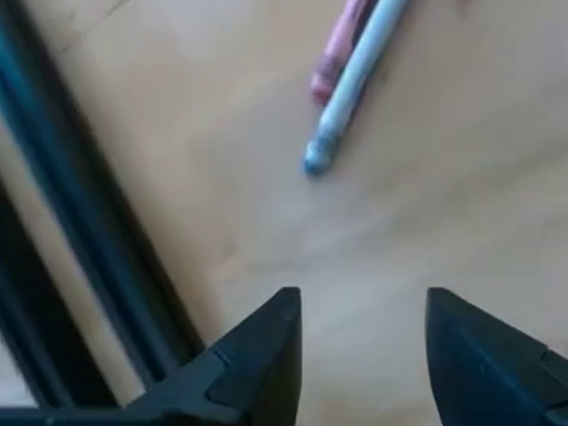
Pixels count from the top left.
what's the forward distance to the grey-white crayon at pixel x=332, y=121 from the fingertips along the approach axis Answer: 2.8 in
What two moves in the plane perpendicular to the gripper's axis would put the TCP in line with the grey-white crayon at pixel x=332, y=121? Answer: left by 0.3 in, then up by 1.3 in
